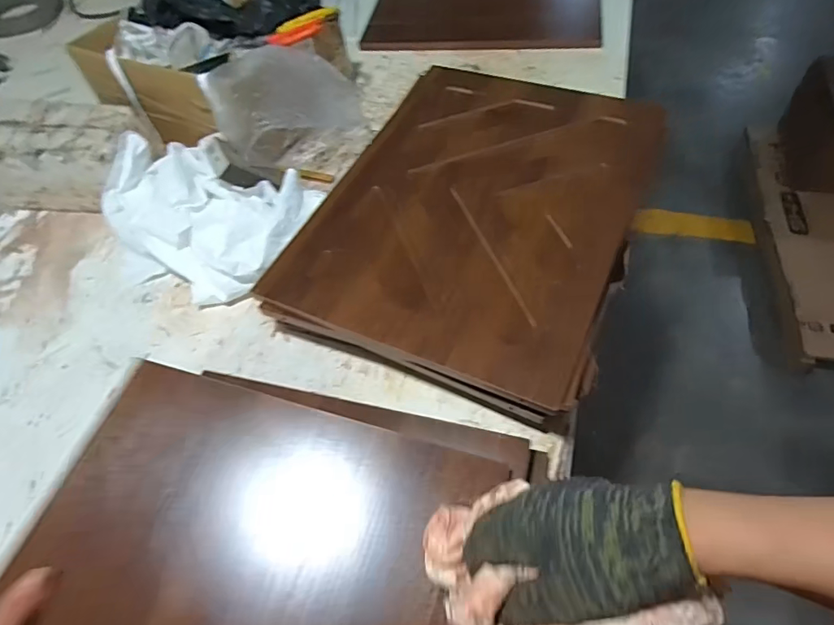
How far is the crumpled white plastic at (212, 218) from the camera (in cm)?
60.3
